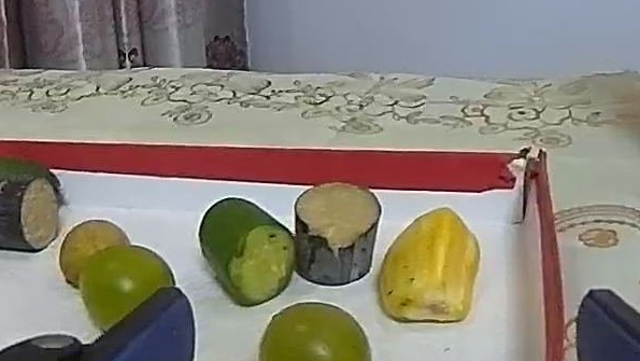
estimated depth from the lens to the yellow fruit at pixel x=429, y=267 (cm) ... 29.2
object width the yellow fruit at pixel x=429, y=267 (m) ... 0.037
